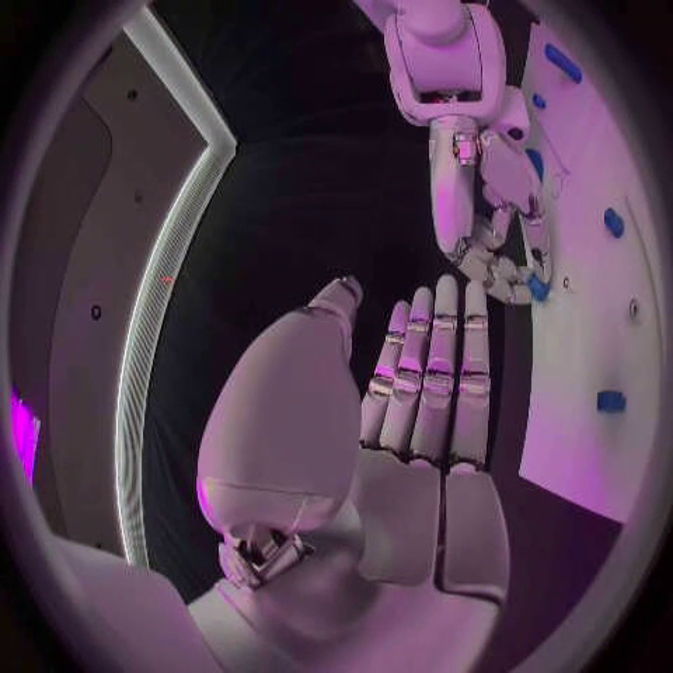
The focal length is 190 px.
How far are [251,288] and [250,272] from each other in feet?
0.191

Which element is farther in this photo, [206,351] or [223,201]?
[223,201]

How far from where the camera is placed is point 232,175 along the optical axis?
0.914m

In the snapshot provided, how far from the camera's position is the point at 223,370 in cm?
63.0

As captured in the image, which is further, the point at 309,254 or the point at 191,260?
the point at 191,260

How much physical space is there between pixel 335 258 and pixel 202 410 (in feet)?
2.210

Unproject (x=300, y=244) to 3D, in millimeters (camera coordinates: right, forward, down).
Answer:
(-135, 638, -259)

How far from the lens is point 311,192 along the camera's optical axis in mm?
685

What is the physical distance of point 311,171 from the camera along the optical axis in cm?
72.1

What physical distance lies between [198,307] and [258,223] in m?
0.403

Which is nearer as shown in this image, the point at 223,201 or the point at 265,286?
the point at 265,286

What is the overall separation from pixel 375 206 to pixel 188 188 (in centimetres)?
111.2

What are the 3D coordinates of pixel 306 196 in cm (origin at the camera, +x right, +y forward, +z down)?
(-13.2, 68.8, -44.9)

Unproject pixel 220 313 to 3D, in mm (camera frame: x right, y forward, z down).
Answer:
(-472, 681, -76)

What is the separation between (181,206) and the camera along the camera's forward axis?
2.643ft

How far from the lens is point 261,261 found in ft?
2.193

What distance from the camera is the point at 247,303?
2.136 ft

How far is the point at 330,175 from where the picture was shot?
68.4 centimetres

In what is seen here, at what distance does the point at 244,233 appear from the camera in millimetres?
735

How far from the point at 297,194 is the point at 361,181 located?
262mm

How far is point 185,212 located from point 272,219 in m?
0.681
